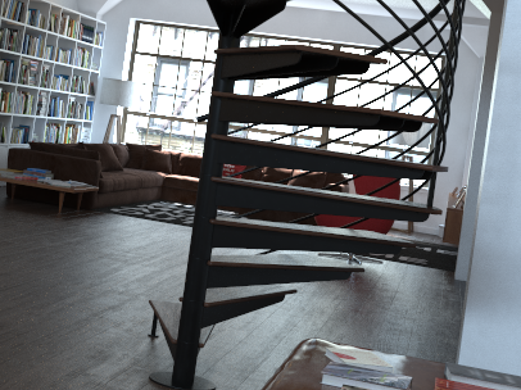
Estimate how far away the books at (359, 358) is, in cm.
370.4
